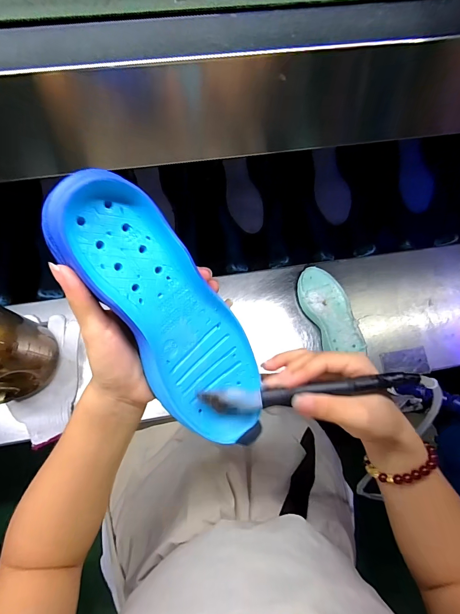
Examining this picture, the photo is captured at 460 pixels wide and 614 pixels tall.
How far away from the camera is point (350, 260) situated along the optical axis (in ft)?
2.095

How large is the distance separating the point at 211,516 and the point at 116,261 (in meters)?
0.313

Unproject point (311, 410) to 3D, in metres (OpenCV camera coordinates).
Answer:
(0.064, 0.081, 0.253)

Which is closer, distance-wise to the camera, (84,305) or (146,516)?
(84,305)

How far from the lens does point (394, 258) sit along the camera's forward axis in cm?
65.1

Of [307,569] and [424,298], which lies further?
[424,298]

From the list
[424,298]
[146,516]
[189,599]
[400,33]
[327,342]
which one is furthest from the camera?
[424,298]

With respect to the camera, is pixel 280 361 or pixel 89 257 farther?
pixel 280 361

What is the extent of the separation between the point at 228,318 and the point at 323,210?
21.07 inches

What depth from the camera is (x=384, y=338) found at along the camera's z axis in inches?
23.60

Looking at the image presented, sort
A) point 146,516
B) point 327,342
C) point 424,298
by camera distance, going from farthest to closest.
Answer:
point 424,298 > point 327,342 > point 146,516

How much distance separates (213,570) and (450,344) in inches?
23.13

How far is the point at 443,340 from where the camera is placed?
61.6 cm

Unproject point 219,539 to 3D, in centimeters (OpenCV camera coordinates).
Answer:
(-0.9, 20.1, 27.9)

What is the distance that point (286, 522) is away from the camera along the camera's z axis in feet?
0.946

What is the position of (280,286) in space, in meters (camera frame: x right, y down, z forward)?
(0.095, -0.040, 0.613)

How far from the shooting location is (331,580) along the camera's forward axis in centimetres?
23.0

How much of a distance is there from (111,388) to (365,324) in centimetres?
49.6

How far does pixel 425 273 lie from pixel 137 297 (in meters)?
0.621

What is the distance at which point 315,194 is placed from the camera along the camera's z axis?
713 mm

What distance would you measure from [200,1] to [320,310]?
0.453m

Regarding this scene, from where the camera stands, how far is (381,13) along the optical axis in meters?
0.249

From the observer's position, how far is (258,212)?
2.265 feet
